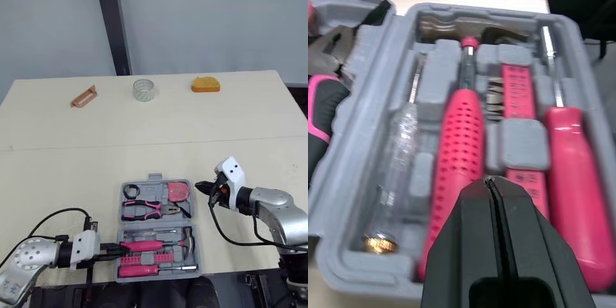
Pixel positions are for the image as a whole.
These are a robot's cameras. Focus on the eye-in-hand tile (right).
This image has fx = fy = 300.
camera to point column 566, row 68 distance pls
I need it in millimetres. About 195 mm
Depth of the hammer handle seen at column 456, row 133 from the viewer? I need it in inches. About 5.8 in
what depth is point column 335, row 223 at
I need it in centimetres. About 11.2 cm
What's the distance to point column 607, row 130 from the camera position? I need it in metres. About 0.157 m
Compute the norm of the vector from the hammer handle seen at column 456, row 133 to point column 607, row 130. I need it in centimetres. About 8.1 cm
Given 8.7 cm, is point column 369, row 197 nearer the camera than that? No
